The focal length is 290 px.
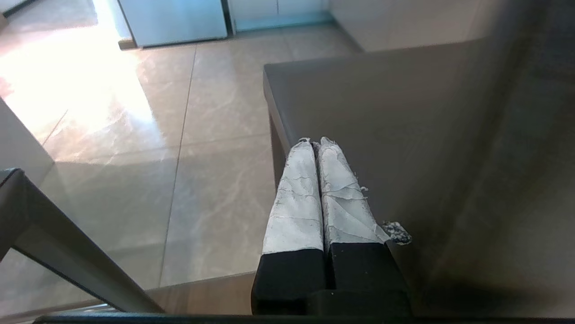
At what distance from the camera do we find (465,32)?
808mm

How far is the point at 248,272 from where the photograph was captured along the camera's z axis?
0.81 meters

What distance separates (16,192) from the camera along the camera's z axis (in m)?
0.29

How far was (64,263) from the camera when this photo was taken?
0.36 meters

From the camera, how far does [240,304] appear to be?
74.2 cm

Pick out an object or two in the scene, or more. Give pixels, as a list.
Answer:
- seat [359, 95]

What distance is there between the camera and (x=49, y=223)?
1.099ft
